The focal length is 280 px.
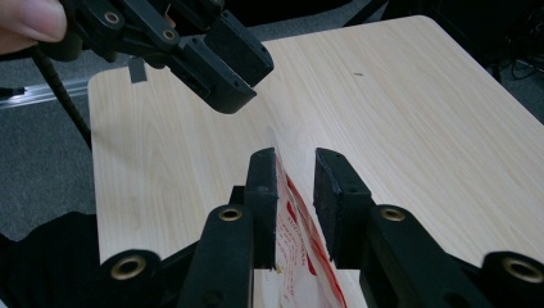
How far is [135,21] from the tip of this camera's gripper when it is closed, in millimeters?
97

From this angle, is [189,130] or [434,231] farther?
[189,130]

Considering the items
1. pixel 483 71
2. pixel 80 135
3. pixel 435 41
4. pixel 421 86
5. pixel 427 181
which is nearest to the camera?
pixel 427 181

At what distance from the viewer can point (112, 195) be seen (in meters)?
0.30

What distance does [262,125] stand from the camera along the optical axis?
14.39 inches

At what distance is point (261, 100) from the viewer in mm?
387

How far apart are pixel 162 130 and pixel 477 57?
4.995 ft

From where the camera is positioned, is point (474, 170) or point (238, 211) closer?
point (238, 211)

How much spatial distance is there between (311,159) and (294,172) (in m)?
0.03

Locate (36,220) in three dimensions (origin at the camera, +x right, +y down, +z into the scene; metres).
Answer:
(-0.744, 0.210, 0.875)

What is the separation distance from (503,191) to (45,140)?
4.263 ft

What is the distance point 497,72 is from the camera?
4.367ft

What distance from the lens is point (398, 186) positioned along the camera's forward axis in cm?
33.4

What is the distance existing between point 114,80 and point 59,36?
297 mm

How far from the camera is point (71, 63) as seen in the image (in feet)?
3.89

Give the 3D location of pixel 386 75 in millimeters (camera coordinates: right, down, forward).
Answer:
(178, -122, 430)

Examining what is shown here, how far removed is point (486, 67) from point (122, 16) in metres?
1.69

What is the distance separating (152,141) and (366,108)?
11.37 inches

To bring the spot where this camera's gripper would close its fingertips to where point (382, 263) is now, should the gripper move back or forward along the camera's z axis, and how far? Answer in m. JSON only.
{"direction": "back", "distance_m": 0.052}

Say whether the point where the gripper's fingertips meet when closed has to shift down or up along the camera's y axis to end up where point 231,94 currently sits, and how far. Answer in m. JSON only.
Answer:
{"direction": "up", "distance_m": 0.037}

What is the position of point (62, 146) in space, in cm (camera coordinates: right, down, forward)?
(-75.9, -2.5, 100.2)

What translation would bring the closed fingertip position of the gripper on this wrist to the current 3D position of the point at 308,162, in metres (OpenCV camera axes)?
(0.036, 0.004, 0.229)

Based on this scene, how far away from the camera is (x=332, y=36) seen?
18.47 inches

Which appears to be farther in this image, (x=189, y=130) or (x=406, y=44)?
(x=406, y=44)

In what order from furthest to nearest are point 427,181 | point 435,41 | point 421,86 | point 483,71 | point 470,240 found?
point 435,41, point 483,71, point 421,86, point 427,181, point 470,240

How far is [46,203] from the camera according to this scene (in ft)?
2.96

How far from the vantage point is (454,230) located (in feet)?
1.02
